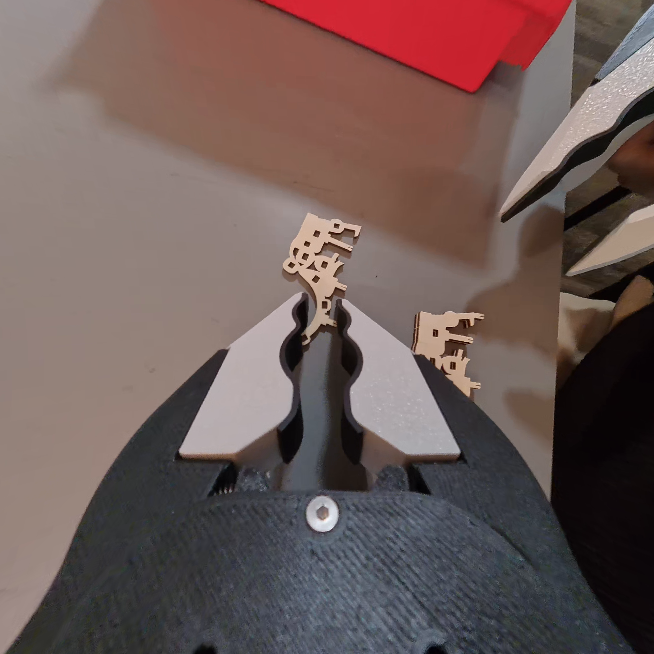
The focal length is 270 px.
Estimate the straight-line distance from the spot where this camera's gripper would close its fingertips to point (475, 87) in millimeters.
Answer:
198

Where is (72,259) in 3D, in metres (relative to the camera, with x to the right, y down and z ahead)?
(-0.132, -0.035, 0.142)

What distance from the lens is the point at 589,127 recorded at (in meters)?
0.123

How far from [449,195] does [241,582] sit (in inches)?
8.38

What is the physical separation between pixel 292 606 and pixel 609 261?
0.538 feet

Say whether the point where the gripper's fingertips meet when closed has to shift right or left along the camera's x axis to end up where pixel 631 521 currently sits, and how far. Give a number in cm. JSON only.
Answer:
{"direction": "right", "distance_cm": 17.6}

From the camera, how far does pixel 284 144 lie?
175 millimetres

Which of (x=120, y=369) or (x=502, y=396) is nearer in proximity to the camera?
(x=120, y=369)

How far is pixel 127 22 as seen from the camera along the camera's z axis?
178mm

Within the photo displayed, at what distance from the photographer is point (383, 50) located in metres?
0.198

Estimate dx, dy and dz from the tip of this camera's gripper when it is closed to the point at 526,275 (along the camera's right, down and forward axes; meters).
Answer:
(0.129, -0.019, 0.025)

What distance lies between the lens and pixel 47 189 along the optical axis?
0.485 feet

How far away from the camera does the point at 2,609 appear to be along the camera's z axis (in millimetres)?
109

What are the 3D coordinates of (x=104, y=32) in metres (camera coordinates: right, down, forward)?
(-0.141, -0.187, 0.174)

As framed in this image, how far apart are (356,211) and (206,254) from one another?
0.304 feet

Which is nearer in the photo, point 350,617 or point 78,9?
point 350,617

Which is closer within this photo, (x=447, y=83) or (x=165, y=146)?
(x=165, y=146)

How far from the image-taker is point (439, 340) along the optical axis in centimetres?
15.4

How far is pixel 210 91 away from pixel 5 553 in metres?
0.258

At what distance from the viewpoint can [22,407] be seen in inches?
4.90

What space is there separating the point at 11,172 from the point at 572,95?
6.687ft

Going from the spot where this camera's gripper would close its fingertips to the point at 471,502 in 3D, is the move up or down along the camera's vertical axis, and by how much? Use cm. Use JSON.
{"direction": "down", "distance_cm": 5.0}

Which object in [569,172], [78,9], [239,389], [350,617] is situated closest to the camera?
[350,617]

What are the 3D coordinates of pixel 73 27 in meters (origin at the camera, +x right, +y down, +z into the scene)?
(-0.159, -0.188, 0.172)

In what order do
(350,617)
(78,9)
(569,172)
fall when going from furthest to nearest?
(78,9), (569,172), (350,617)

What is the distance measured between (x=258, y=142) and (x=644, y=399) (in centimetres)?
30.8

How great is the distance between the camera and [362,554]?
4.5cm
